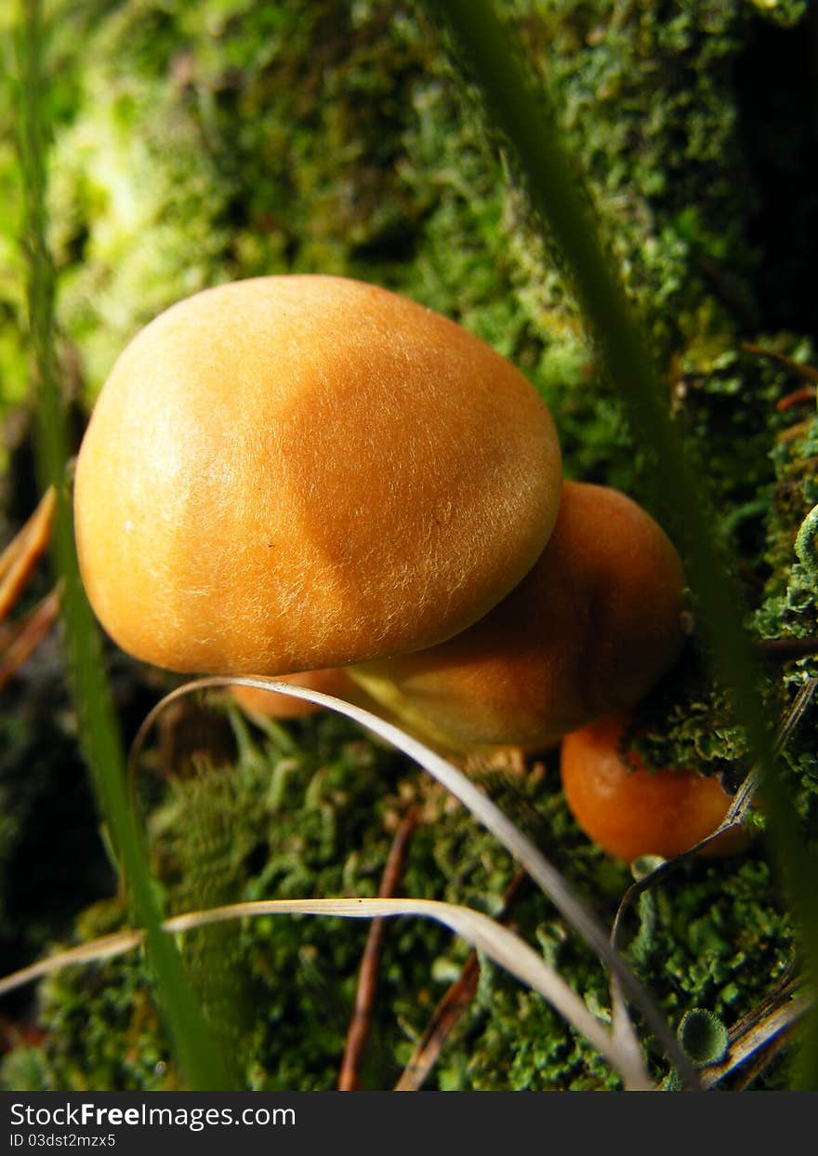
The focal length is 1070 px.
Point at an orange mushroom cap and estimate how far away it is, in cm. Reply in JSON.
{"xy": [308, 480], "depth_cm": 6.4}
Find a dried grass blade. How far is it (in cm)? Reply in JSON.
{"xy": [484, 814], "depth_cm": 5.6}
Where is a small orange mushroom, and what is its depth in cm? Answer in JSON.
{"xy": [552, 635], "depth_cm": 7.7}
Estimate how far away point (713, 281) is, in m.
0.098
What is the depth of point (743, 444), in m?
0.093
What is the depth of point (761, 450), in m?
0.092
